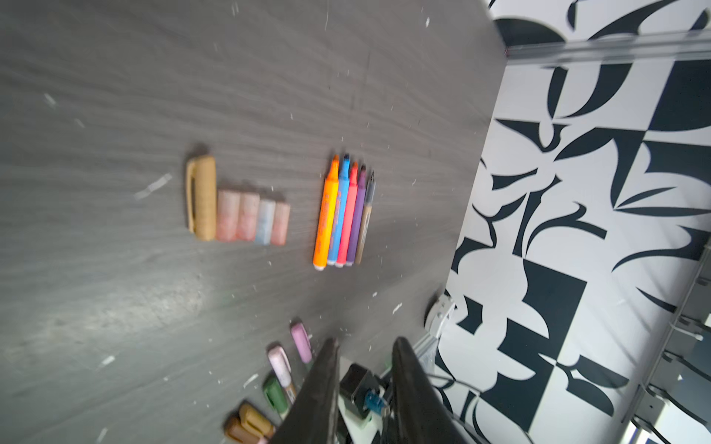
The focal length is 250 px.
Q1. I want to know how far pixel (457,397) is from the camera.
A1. The camera is 802 mm from pixel (457,397).

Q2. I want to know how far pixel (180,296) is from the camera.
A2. The camera is 194 mm from pixel (180,296).

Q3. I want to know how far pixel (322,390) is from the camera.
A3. The camera is 67 mm from pixel (322,390).

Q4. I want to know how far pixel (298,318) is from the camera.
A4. The camera is 301 mm from pixel (298,318).

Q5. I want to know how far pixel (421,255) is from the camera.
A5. The camera is 540 mm from pixel (421,255).

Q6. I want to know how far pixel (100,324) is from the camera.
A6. The camera is 162 mm from pixel (100,324).

